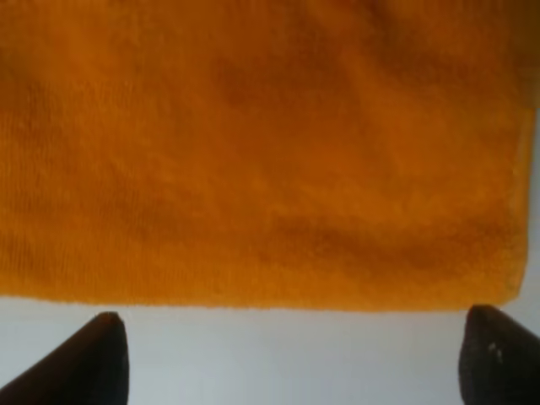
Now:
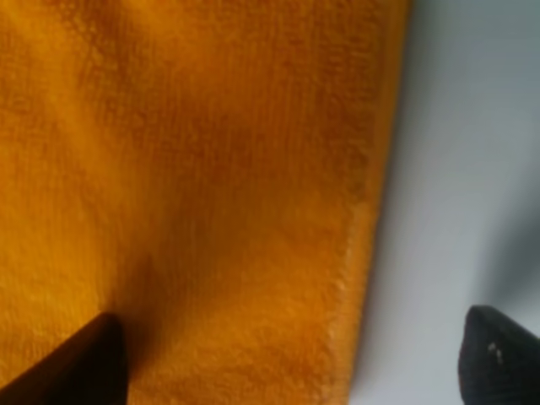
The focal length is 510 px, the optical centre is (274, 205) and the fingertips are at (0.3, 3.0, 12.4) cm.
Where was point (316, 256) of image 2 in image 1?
[499, 150]
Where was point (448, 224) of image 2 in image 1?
out of view
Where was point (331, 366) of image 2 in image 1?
[514, 225]
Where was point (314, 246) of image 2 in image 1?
[498, 143]
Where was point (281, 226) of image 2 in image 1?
[476, 128]
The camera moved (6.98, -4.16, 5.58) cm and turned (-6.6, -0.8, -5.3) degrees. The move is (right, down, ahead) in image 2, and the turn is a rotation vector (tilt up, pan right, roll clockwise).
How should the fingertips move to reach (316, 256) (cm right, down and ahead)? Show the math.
Match in image 1: (499, 150)
Lens distortion: small
Corrected for the turn = (499, 150) rotated by (6.6, 0.8, 5.3) degrees = (518, 111)
Parallax in x = 518 - 316 = 202 px
Pixels from centre = 518 - 274 = 244 px
Depth = (focal length * move right - pixels from centre * move ahead) / parallax = (510 * 6.98 - 244 * 5.58) / 202 = (3559.8 - 1361.52) / 202 = 2198.28 / 202 = 10.9 cm
Right of the camera = (x - centre x) * depth / focal length = (316 - 274) * 10.9 / 510 = 0.9 cm
Down from the camera = (y - centre y) * depth / focal length = (256 - 205) * 10.9 / 510 = 1.1 cm
Offset = (right, down, depth) - fingertips = (0.9, 1.1, 10.9) - (0.3, 3.0, 12.4) = (0.6, -1.9, -1.5) cm
Would closing now pinch that exact spot? no
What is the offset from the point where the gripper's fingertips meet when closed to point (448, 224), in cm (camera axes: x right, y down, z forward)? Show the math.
Match in image 1: out of view, so can't triangulate
Estimated depth ~ 11.3 cm
Right of the camera = (x - centre x) * depth / focal length = (448 - 274) * 11.3 / 510 = 3.9 cm
Down from the camera = (y - centre y) * depth / focal length = (224 - 205) * 11.3 / 510 = 0.4 cm
Offset = (right, down, depth) - fingertips = (3.9, 0.4, 11.3) - (0.3, 3.0, 12.4) = (3.6, -2.6, -1.1) cm
Would closing now pinch that exact spot? no
